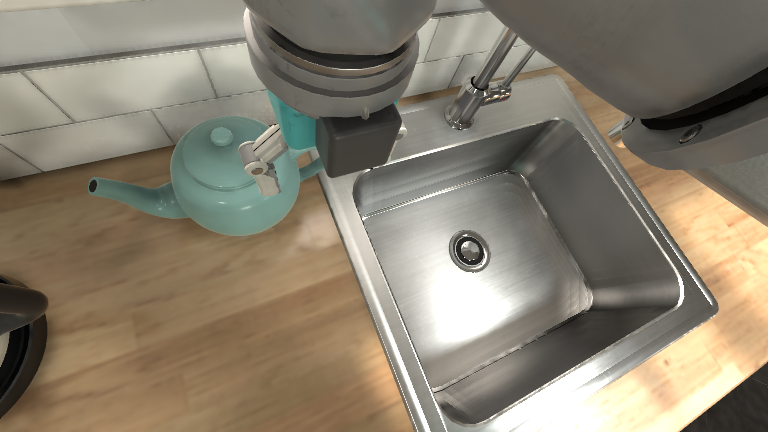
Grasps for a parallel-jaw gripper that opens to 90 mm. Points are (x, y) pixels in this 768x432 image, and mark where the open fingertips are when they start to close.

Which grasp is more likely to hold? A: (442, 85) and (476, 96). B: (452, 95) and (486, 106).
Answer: B

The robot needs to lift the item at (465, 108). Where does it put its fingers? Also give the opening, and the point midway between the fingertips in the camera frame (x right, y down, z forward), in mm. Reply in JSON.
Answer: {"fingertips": [[450, 100], [489, 104]], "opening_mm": 68, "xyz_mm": [139, -182, 524]}

